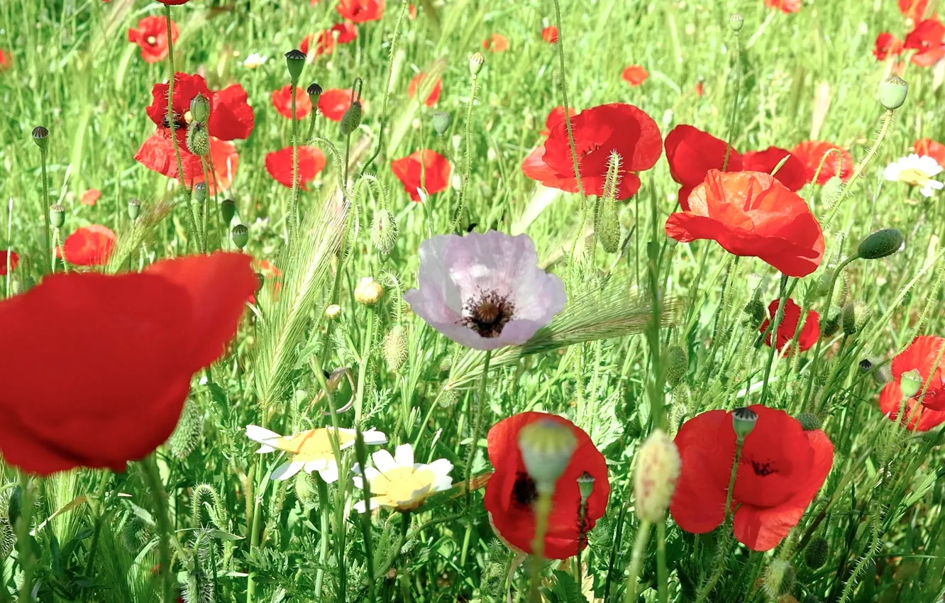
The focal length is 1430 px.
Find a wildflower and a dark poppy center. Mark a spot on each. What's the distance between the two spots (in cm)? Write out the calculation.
Wildflower: at (758, 474), depth ≈ 58.3 cm
Dark poppy center: at (487, 313), depth ≈ 57.1 cm
Gap across the image ≈ 12.9 cm
Depth gap = 58.3 - 57.1 = 1.2 cm
Straight-line distance = √(gap across the image² + depth gap²) = √(12.9² + 1.2²) = 13.0 cm
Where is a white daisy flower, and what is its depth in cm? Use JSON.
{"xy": [308, 448], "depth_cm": 63.1}
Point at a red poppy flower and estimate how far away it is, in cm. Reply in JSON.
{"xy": [751, 220], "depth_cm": 63.1}
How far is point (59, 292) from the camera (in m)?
0.427
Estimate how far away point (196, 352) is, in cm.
43.2
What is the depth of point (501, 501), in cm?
55.8
